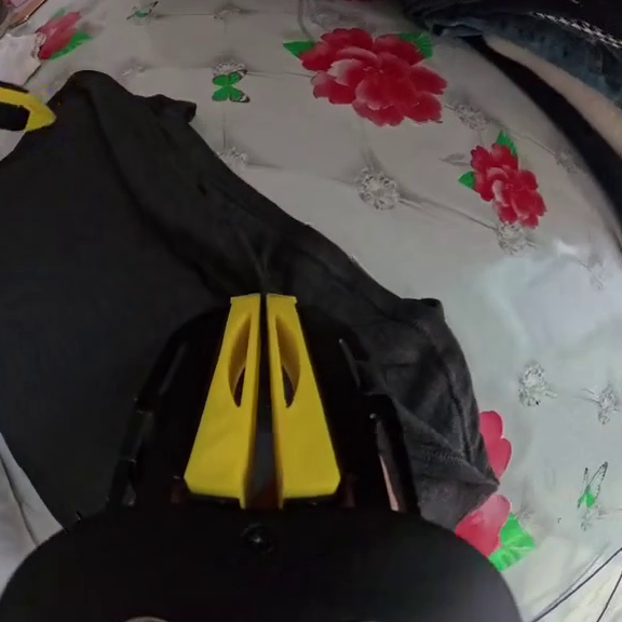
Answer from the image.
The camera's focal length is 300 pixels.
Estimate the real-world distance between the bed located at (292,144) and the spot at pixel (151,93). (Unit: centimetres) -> 15.0 centimetres
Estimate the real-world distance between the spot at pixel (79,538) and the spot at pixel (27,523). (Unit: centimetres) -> 26.7 centimetres
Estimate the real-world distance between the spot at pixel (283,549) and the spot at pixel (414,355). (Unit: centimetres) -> 14.8 centimetres
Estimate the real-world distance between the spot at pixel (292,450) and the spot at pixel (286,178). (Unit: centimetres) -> 18.5 centimetres
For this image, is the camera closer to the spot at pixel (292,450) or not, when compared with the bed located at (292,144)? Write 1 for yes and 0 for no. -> 1
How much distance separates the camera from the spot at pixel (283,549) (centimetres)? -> 4.3 centimetres
